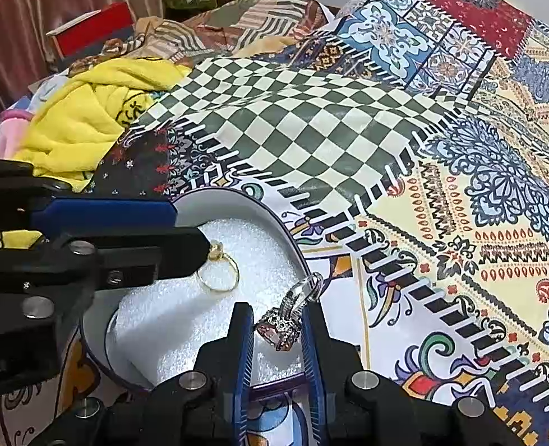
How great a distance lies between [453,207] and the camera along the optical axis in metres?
0.18

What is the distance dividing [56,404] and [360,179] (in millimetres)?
205

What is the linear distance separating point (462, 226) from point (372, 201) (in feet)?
0.17

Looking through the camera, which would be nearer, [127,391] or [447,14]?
[127,391]

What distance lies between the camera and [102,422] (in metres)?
0.06

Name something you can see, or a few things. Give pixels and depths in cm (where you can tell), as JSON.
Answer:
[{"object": "gold ring", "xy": [218, 273]}, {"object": "silver ring", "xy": [291, 310]}, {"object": "box", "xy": [226, 198], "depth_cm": 16.5}]

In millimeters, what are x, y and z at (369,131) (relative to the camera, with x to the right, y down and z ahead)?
(60, -58, 209)

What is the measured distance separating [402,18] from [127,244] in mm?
525

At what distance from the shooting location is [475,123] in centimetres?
22.5

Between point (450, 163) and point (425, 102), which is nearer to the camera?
point (450, 163)

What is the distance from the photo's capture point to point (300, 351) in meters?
0.12

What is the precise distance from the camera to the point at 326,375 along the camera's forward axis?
8.0 centimetres

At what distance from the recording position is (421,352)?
0.485 feet

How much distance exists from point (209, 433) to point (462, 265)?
0.461 feet

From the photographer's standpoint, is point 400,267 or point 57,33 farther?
point 57,33

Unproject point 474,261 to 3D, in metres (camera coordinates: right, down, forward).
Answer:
(0.100, 0.019, 0.152)

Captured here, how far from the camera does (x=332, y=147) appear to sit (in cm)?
21.2

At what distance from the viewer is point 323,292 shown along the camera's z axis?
17.0cm
